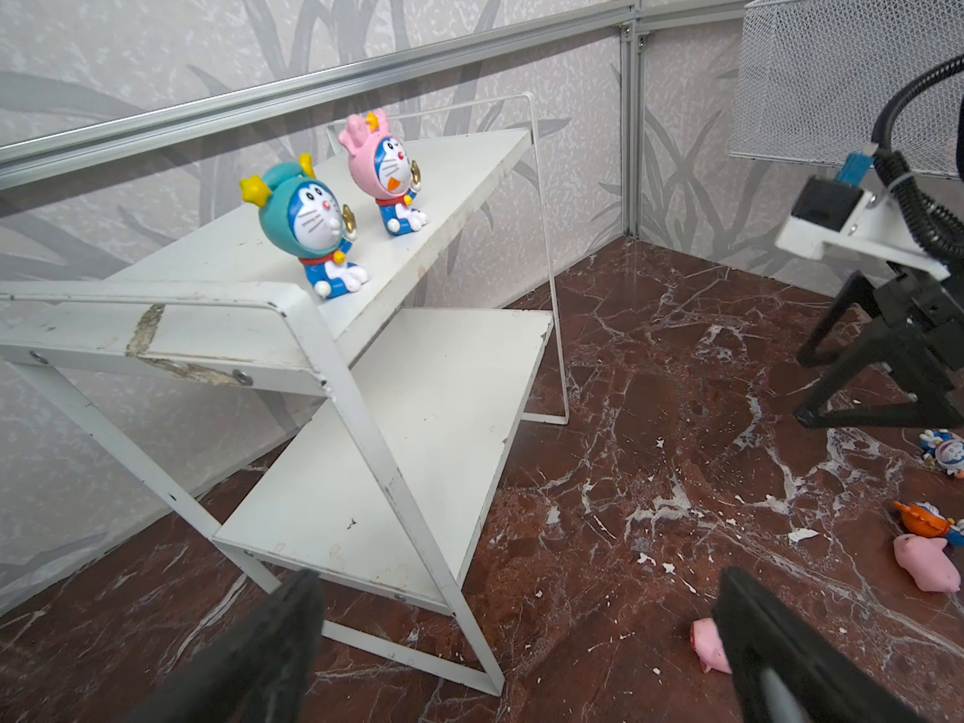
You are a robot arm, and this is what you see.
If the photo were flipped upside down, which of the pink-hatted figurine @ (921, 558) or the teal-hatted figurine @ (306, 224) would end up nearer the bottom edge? the teal-hatted figurine
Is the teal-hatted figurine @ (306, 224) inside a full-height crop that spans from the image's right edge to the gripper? no
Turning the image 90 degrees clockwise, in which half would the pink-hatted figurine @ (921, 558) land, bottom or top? bottom
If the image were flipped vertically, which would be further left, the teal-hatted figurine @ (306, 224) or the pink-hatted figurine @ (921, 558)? the teal-hatted figurine
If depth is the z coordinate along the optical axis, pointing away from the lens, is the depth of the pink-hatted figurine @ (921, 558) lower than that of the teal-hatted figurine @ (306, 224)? no
